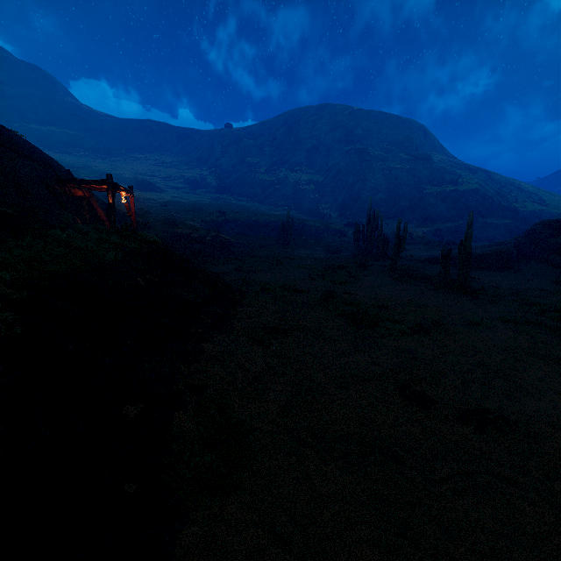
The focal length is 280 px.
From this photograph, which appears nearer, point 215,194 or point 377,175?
point 377,175

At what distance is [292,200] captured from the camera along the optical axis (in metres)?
63.1

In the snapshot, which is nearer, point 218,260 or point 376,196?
point 218,260

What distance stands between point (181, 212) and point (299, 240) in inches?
616

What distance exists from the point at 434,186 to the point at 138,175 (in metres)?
70.5

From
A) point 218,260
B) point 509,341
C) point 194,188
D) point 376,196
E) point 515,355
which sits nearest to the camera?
point 515,355

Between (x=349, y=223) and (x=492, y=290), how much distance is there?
31.6m

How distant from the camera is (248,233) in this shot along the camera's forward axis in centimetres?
3641

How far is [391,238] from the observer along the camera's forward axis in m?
39.3

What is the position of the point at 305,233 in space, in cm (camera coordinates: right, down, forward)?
(357, -670, 4009)

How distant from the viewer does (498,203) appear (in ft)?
166

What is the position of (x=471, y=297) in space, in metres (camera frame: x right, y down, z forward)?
(8.78, 0.79, 12.91)

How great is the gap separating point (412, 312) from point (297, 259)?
13477mm

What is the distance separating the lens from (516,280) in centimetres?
1656

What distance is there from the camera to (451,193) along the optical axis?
172 feet

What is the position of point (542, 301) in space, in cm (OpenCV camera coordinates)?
(1139, 93, 1221)

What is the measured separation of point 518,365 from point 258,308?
744 centimetres

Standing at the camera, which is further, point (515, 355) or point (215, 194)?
point (215, 194)

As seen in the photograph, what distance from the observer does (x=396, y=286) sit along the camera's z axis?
14.9m

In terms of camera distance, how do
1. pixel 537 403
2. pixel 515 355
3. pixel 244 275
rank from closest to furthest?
pixel 537 403, pixel 515 355, pixel 244 275

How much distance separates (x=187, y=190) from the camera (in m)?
72.2

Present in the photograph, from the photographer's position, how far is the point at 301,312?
10.4m

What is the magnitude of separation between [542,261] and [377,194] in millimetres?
41207
